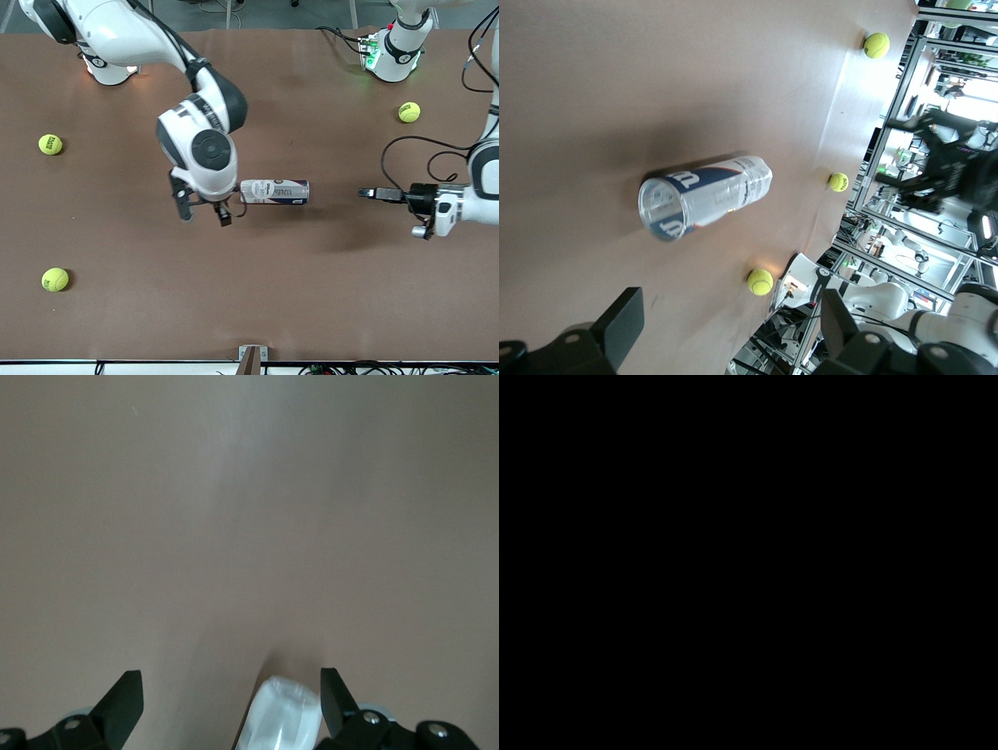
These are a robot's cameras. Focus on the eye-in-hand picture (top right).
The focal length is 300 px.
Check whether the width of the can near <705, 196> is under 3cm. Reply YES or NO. NO
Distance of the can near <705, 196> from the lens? I'd say 36.3cm.
